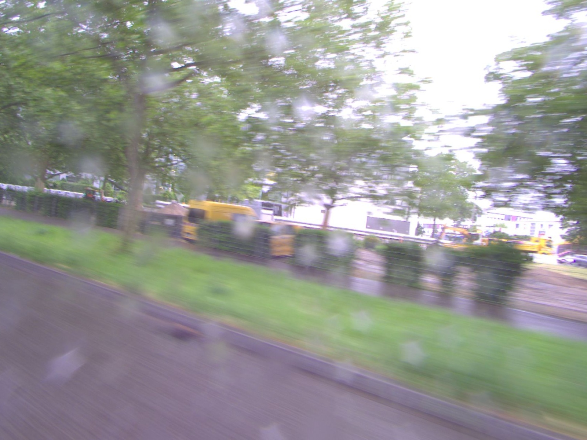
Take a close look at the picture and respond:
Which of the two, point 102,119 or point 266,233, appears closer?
point 266,233

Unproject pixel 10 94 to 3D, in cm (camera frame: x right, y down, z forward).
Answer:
(-1333, -567, 1692)

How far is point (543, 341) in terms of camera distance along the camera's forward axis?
5.78 metres

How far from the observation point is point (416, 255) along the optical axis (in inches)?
491

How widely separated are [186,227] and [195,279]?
1272 cm

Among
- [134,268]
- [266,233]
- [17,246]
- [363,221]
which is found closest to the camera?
[134,268]

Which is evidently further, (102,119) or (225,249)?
(102,119)

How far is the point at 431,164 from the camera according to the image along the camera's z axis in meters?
15.9

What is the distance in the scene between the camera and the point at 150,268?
7761 millimetres

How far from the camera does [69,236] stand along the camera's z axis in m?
13.0

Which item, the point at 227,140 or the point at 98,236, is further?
the point at 227,140

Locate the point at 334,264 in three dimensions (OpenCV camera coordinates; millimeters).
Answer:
(1589, 1658, 14015)

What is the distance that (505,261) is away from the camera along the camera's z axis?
36.4 ft

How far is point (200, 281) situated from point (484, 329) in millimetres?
5762

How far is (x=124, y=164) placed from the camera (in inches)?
975

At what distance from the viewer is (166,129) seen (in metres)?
19.4

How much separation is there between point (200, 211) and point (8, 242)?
36.1ft

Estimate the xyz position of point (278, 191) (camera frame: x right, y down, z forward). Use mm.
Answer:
(-902, -1595, 21470)

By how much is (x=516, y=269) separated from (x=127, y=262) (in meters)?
10.9

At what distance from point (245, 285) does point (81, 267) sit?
3.30m

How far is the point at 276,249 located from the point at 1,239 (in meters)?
11.8

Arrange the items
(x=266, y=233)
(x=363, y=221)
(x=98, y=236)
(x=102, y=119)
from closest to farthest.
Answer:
(x=98, y=236) → (x=266, y=233) → (x=102, y=119) → (x=363, y=221)

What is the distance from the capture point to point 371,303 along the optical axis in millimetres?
7850
